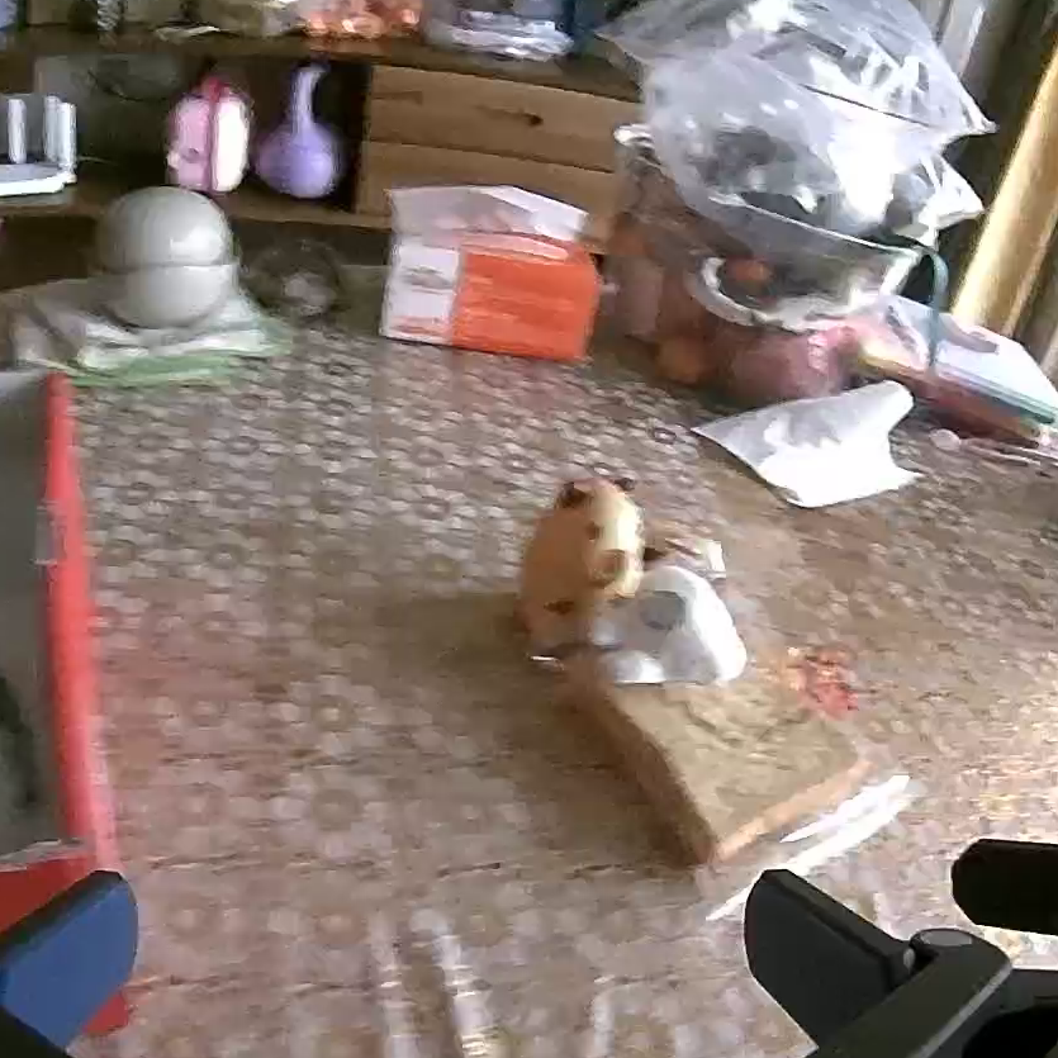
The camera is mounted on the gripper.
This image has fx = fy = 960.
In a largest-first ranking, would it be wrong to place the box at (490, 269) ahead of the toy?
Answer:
No
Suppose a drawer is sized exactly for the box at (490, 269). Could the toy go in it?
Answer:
Yes
